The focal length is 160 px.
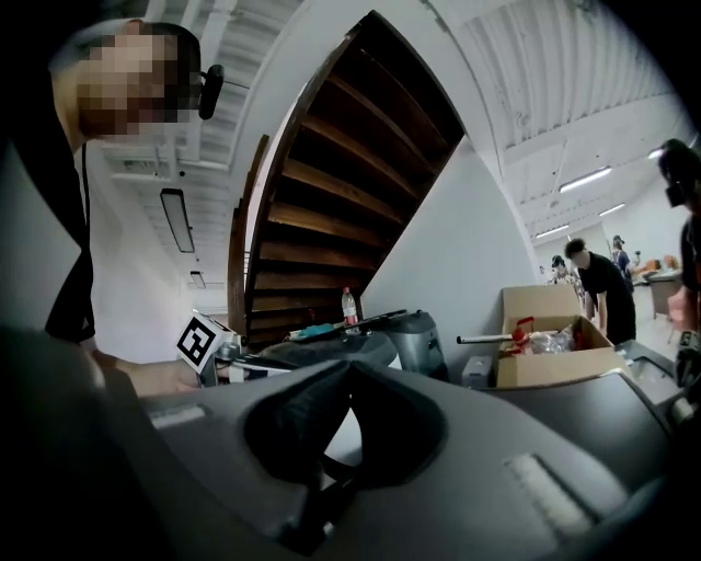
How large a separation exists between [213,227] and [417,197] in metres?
2.64

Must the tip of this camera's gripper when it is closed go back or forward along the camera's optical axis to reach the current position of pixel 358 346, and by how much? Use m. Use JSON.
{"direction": "forward", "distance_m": 0.420}

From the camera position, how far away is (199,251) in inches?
93.37

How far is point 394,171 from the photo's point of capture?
1.20 metres

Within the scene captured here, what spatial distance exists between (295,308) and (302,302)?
100 millimetres

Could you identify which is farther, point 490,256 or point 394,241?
point 394,241

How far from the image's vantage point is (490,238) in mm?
1071

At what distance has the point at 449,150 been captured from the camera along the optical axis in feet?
3.76

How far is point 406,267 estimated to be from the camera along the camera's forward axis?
1.59 m

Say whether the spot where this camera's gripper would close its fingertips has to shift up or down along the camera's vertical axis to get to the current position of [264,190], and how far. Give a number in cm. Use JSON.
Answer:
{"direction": "up", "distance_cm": 57.8}

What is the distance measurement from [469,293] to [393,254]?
821mm

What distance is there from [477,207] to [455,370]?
1.43m

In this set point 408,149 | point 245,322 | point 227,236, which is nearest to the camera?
point 408,149

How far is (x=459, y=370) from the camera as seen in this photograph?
3.884 ft

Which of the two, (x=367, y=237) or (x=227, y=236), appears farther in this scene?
(x=227, y=236)

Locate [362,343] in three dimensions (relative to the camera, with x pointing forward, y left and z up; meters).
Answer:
(0.542, -0.043, -0.217)

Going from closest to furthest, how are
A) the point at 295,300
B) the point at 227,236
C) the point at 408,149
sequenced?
1. the point at 408,149
2. the point at 295,300
3. the point at 227,236

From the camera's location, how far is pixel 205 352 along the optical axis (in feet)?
0.57

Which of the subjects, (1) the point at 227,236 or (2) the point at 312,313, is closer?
(2) the point at 312,313

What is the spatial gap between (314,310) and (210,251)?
7.954ft

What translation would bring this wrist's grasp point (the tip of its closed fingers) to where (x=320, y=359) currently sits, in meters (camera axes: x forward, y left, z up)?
(0.374, 0.083, -0.195)

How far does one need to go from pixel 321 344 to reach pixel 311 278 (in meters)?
1.02

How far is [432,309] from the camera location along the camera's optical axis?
1.41m

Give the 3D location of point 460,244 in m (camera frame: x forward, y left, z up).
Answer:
(1.239, -0.948, 0.301)

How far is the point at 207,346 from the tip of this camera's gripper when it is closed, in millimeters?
207

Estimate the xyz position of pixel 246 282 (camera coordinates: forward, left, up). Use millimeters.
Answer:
(1196, 818, -16)

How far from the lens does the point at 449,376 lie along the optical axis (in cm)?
123.6
